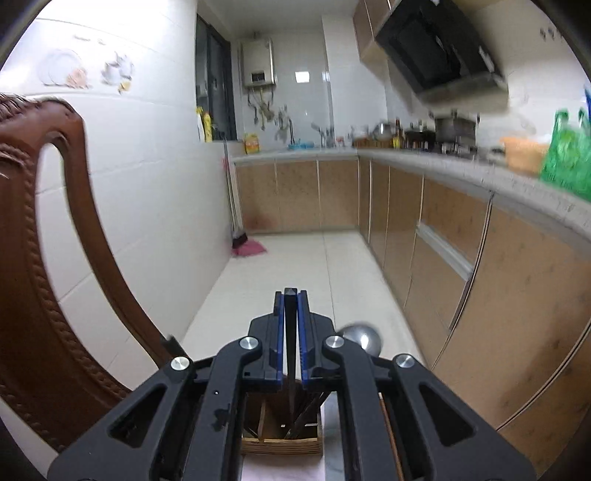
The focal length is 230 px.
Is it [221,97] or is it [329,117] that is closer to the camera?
[221,97]

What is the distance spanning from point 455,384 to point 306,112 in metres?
2.58

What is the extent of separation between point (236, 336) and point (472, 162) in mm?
1210

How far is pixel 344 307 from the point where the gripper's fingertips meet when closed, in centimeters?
117.8

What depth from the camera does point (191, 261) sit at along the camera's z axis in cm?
121.2

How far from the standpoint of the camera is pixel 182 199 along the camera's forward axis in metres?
1.14

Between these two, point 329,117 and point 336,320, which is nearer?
point 336,320

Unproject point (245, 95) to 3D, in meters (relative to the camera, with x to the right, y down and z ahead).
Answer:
(-0.543, -1.668, 2.181)

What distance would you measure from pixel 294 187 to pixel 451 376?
1.90 m

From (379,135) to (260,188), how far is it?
3.900ft

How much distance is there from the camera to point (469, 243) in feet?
1.71

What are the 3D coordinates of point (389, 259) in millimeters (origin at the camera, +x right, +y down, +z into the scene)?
(587, 114, 1286)

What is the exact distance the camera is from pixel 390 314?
3.629 feet

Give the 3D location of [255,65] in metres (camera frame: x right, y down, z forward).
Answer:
(-0.419, -1.943, 1.948)

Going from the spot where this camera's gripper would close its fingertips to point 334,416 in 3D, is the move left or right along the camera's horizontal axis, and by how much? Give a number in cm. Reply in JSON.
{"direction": "right", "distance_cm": 7.1}

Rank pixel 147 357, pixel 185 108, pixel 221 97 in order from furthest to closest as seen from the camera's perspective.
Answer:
1. pixel 221 97
2. pixel 185 108
3. pixel 147 357

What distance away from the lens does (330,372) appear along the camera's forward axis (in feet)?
0.23

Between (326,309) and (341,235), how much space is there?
1.05 metres

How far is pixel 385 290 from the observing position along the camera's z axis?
4.295 ft

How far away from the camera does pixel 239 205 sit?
209.6 cm

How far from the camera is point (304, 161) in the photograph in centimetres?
196.7

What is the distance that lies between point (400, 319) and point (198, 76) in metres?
2.33

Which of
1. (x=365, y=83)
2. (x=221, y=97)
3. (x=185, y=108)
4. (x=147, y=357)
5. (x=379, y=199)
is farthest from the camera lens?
(x=221, y=97)

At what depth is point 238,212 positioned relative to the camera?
6.690 feet

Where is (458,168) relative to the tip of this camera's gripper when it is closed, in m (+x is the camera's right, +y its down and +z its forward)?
(0.489, -0.251, 0.389)

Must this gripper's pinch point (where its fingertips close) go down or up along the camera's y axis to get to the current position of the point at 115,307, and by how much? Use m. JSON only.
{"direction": "down", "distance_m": 0.062}

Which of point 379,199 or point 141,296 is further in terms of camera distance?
point 379,199
